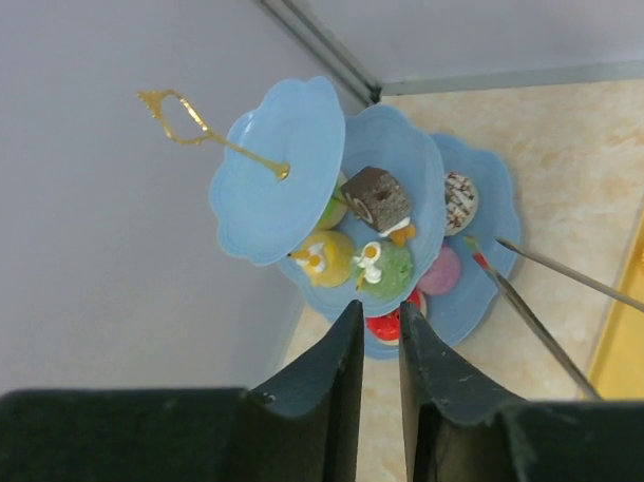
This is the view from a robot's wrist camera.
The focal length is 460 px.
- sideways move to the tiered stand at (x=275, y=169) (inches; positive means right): -3.3
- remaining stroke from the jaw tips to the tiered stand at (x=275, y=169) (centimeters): 20.3
